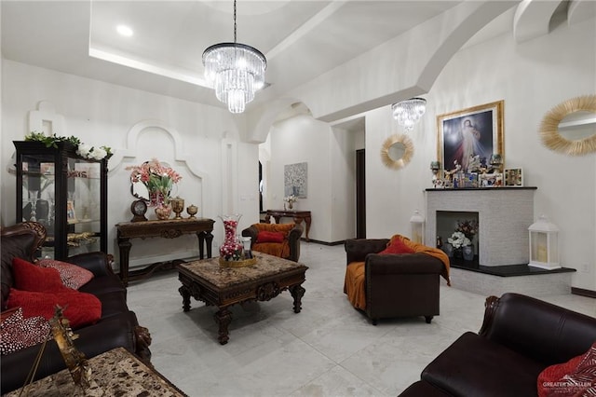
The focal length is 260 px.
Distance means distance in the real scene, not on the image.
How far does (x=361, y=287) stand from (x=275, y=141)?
610 cm

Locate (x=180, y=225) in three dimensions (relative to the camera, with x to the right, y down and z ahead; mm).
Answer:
(-1834, 413, 4117)

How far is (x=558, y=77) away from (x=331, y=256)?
170 inches

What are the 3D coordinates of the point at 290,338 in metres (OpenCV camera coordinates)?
(-0.07, 1.23, 2.33)

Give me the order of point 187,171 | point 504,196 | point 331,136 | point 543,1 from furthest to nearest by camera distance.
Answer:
point 331,136 → point 187,171 → point 504,196 → point 543,1

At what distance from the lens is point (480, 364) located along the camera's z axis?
50.8 inches

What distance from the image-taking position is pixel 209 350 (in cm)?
216

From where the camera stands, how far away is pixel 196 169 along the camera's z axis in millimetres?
4879

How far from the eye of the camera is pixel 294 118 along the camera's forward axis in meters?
7.39

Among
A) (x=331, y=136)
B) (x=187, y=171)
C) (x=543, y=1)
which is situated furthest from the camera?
(x=331, y=136)

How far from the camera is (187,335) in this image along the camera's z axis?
2404mm

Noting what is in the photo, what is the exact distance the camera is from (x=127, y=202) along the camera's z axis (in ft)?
14.0

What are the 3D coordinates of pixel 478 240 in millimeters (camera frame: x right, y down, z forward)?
(2773, 652, 4070)

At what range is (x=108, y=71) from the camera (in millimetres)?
3738

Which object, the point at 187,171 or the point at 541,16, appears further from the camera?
the point at 187,171

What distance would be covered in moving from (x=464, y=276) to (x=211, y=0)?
4.46 metres

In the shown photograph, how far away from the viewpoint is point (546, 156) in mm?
3566

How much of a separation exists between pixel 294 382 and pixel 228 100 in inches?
101

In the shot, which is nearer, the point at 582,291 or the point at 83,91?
the point at 582,291

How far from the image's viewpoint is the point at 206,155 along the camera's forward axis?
200 inches

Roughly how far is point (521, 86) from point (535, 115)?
18.4 inches

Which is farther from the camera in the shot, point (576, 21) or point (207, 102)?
point (207, 102)

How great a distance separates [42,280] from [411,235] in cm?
498
